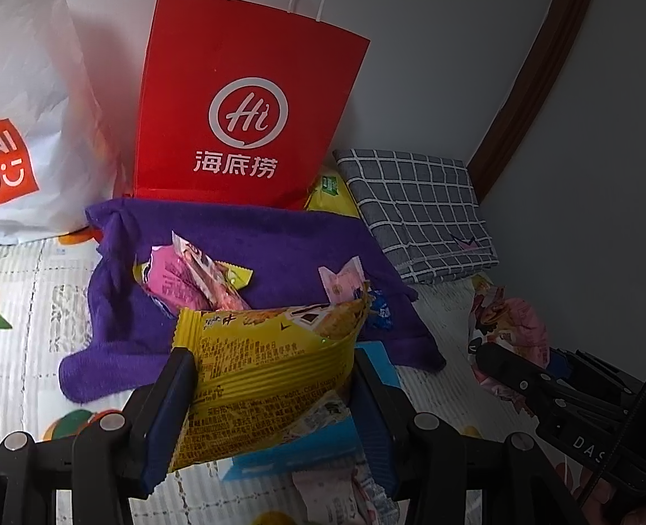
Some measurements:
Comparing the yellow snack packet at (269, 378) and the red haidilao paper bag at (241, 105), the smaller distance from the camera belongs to the yellow snack packet.
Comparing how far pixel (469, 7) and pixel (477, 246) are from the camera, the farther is pixel (477, 246).
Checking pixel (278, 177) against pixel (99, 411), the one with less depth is pixel (99, 411).
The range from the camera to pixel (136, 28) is 28.6cm.
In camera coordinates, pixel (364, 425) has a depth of 9.0cm.
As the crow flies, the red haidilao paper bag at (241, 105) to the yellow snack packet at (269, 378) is 30.4cm.
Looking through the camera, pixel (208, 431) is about 9.5cm away.
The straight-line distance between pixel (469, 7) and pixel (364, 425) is 63.1cm.
